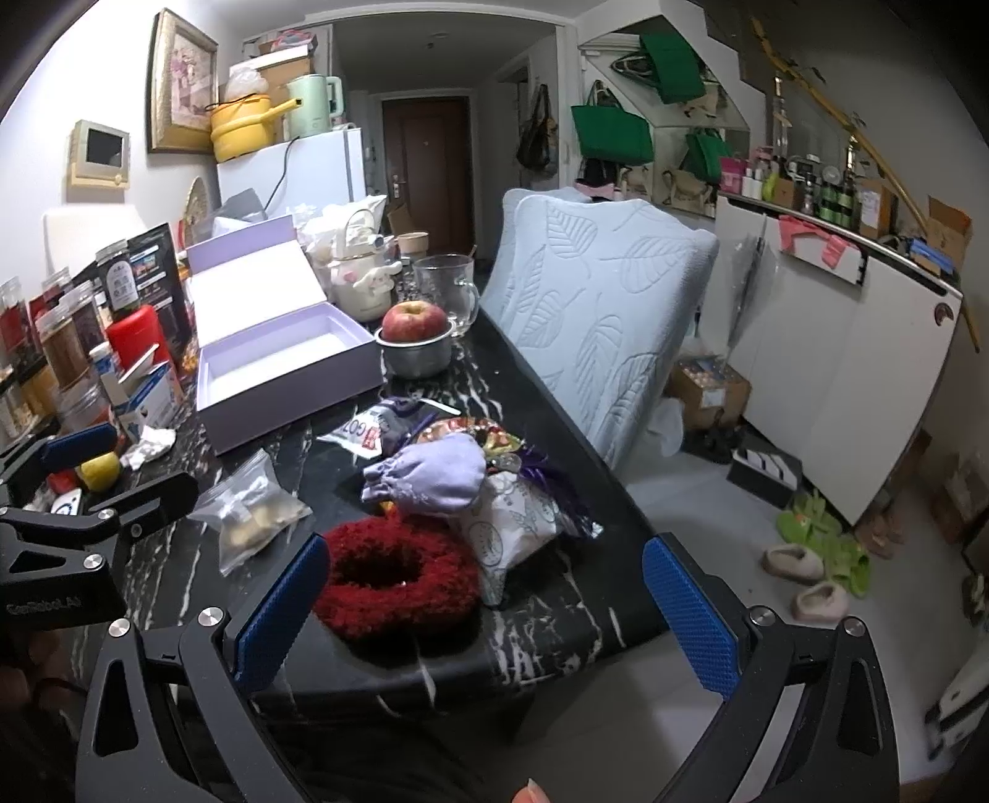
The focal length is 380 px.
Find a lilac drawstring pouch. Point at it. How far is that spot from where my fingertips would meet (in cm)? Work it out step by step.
Where the fingertips would meet: pixel (489, 526), depth ≈ 12.9 cm
Lilac drawstring pouch: pixel (432, 472), depth ≈ 21.4 cm
Ahead = object depth - fingertip depth = 21.4 - 12.9 = 8.5 cm
Right of the fingertips ≈ -3.2 cm
Down from the fingertips ≈ -0.7 cm
Total distance = √(ahead² + right² + down²) = √(8.5² + (-3.2)² + (-0.7)²) = 9.1 cm
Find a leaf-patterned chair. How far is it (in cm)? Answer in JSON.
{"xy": [593, 321], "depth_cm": 51.6}
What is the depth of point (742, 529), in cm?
107.5
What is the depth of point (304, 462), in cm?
33.8
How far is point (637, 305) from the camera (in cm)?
43.8
